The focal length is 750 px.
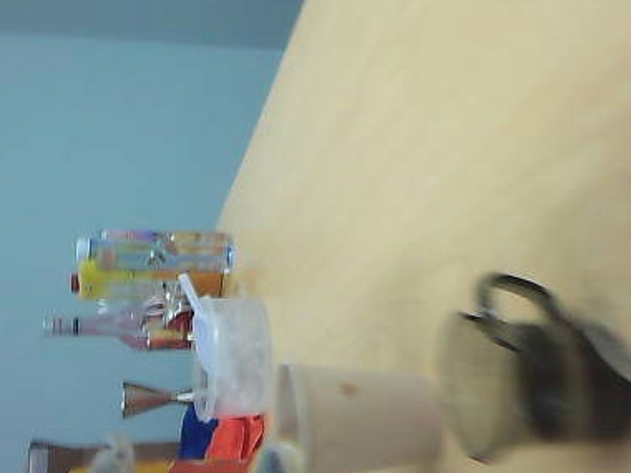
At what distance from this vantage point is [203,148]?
2.38 metres

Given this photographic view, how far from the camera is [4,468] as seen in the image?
72.90 inches

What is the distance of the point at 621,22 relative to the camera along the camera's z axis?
31.8 cm

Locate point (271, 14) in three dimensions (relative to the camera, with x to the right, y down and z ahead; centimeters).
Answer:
(-14.2, -72.6, 241.2)

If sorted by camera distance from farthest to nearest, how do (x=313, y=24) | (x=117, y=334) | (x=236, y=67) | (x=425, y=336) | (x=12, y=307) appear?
(x=236, y=67)
(x=12, y=307)
(x=117, y=334)
(x=313, y=24)
(x=425, y=336)

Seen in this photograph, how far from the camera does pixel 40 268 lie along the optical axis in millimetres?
2058

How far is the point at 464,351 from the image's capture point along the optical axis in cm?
35.1

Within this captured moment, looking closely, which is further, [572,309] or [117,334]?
[117,334]

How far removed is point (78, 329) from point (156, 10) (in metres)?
1.33

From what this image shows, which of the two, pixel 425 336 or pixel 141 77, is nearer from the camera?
pixel 425 336

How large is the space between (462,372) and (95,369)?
71.03 inches

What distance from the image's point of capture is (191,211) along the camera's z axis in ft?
7.46

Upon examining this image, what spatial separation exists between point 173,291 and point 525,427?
0.94m

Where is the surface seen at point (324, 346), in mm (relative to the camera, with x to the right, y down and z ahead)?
(8, 102, 720)

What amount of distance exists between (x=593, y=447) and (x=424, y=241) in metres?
0.19

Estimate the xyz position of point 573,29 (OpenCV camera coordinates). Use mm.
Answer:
(118, -95, 349)

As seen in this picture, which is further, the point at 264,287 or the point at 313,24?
the point at 264,287

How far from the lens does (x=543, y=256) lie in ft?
1.24

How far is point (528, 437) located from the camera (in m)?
0.32

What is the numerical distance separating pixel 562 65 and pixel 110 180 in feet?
6.58

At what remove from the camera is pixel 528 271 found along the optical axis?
0.39 m

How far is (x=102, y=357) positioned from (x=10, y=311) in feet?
0.89

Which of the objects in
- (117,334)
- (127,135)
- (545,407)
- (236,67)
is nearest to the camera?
(545,407)
